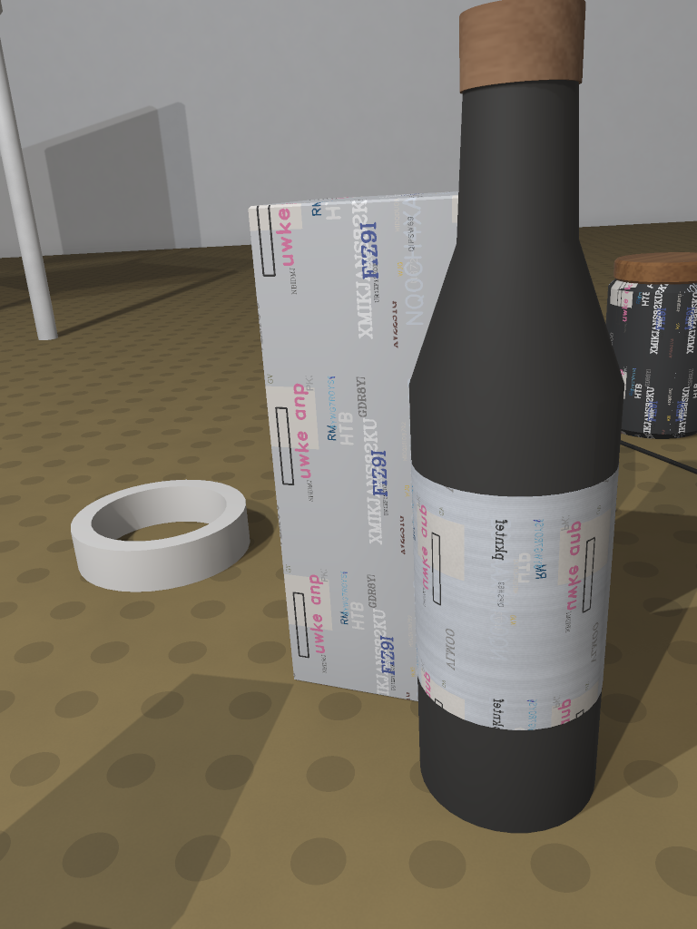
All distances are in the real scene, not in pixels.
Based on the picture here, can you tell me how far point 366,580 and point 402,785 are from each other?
0.238 feet

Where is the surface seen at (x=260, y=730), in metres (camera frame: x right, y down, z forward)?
(-0.034, 0.102, 0.287)

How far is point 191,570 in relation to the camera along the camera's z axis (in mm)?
396

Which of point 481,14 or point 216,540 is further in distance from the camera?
point 216,540

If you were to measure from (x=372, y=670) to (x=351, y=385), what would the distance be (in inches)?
4.62

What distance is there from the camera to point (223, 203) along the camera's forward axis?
2766 millimetres

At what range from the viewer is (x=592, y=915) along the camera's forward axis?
0.208 metres

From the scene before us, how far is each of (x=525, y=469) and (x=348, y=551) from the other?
4.17 inches

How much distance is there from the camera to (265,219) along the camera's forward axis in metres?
0.248

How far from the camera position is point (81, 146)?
2736 mm

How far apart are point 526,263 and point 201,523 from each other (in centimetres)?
32.7

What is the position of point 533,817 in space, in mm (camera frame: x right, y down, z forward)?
(58, 110, 234)

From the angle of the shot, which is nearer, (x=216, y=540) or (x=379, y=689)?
(x=379, y=689)

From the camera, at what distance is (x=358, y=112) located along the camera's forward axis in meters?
2.621

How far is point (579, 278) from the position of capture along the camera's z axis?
0.629 feet

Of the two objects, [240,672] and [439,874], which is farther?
[240,672]

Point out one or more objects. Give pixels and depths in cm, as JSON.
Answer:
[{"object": "box", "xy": [348, 420], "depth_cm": 26.4}, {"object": "jar", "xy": [656, 342], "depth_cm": 53.9}]

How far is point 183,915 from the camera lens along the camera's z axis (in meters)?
0.216
